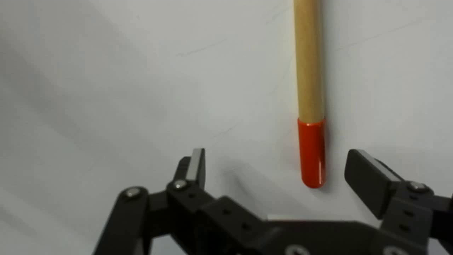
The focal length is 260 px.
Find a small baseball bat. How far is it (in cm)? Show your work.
Location: (310, 94)
Edge pixels: (297, 94), (323, 93)
Size in the image = sqrt((323 - 297)**2 + (94 - 93)**2) = 26 px
True size ~ 1.4 cm
Depth = focal length * true size / size in the image = 260 * 1.4 / 26 = 14.0 cm
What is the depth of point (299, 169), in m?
0.175
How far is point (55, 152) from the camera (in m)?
0.195
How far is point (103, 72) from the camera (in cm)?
16.0
